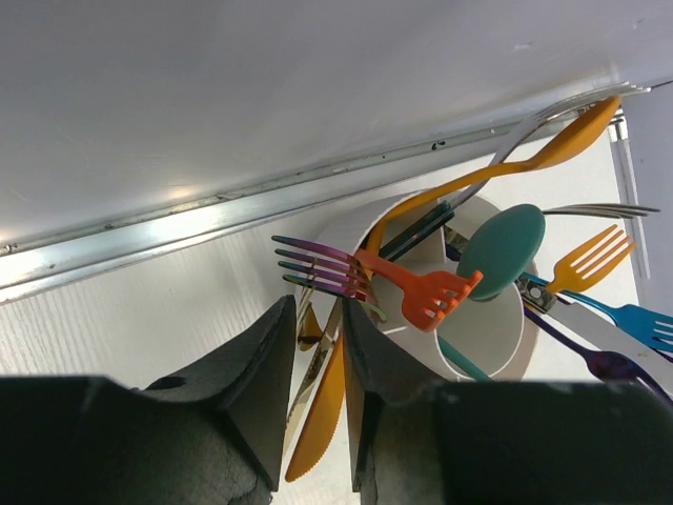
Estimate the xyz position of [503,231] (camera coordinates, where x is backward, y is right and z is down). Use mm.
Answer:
(-166, 68, -10)

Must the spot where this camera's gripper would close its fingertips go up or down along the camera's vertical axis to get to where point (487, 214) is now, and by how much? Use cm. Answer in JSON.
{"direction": "up", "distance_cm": 4.5}

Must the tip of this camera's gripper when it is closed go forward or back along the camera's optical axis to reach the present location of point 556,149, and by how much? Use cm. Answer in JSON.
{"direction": "forward", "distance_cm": 3.8}

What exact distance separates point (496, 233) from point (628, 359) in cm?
12.8

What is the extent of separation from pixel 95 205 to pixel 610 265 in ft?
1.007

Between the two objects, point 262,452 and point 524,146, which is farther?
point 524,146

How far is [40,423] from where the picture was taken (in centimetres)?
3.2

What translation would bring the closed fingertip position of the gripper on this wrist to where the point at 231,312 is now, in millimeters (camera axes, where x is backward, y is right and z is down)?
(-133, -65, 21)

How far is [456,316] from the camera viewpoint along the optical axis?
0.254 m

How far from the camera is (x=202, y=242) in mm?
275

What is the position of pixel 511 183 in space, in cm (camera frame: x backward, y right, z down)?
(-38.6, 16.6, -6.9)

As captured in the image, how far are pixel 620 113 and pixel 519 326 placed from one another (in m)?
0.377

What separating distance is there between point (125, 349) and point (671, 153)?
545 millimetres

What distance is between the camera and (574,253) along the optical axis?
0.249m

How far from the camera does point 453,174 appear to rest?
359mm

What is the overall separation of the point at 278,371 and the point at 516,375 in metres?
0.215

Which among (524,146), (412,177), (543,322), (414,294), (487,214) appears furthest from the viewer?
(524,146)

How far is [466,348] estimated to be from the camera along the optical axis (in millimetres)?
244

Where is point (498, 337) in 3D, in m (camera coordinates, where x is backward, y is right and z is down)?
(-0.235, 0.094, 0.046)

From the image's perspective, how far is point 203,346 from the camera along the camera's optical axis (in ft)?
0.901

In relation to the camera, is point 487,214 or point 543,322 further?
point 487,214

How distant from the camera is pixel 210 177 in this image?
10.37 inches

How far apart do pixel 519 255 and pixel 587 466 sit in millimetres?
135

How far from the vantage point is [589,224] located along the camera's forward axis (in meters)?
0.431

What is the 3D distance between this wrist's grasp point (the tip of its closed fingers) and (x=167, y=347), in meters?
0.160

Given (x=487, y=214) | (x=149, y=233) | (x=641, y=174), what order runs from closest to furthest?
(x=487, y=214) < (x=149, y=233) < (x=641, y=174)

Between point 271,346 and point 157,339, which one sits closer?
point 271,346
